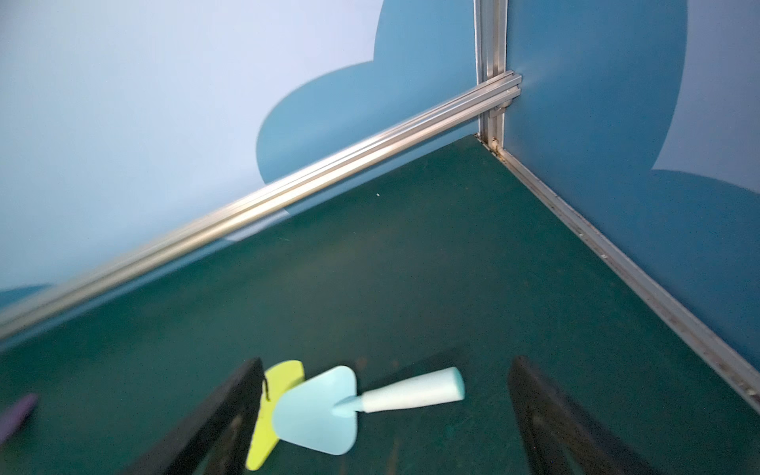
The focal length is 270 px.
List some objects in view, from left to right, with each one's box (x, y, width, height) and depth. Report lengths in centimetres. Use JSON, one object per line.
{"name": "yellow plastic object", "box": [246, 360, 58, 111], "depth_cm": 32.1}
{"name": "light blue toy trowel", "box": [272, 366, 192, 89], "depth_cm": 28.2}

